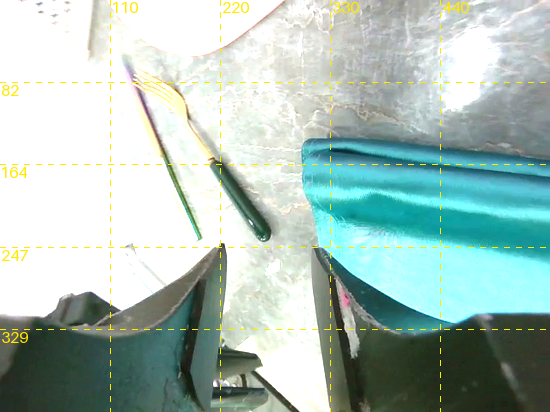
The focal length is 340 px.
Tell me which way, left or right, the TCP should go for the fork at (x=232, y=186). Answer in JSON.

{"value": "left"}

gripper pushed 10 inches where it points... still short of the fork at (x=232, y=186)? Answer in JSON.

{"value": false}

